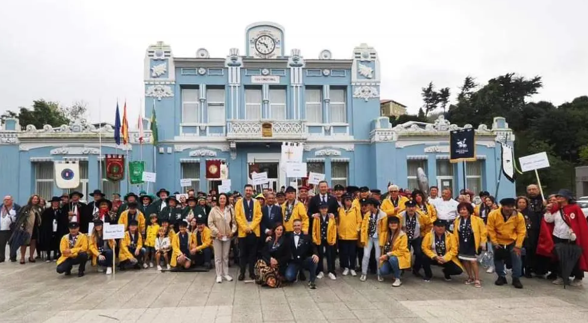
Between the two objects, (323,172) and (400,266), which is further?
(323,172)

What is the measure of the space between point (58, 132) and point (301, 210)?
15.0m

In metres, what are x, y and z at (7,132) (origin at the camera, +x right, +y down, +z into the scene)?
(-12.63, -1.27, 17.77)

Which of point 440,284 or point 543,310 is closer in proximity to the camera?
point 543,310

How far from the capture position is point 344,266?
8.59 metres

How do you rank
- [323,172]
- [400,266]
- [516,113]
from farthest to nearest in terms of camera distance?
[516,113] > [323,172] > [400,266]

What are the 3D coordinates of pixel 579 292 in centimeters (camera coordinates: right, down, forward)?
(494, 227, 694)

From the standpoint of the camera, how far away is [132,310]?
19.8ft

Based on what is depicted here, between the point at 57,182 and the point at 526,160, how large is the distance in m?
13.4

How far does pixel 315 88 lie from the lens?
2013 centimetres

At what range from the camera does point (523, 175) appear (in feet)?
117

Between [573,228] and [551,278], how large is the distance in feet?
4.07

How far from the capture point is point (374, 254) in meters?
8.38

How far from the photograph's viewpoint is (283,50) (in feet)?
64.9

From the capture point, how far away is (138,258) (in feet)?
30.9

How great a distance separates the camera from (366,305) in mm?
6181

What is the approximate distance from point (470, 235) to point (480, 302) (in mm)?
1548

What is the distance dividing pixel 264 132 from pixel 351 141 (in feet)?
14.3

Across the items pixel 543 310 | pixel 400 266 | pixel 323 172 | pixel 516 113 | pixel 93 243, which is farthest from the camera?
pixel 516 113

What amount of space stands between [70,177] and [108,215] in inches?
156

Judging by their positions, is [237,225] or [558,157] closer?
[237,225]

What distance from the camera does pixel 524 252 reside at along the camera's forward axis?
8014 millimetres

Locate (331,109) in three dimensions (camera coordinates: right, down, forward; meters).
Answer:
(1.89, -2.63, 20.12)
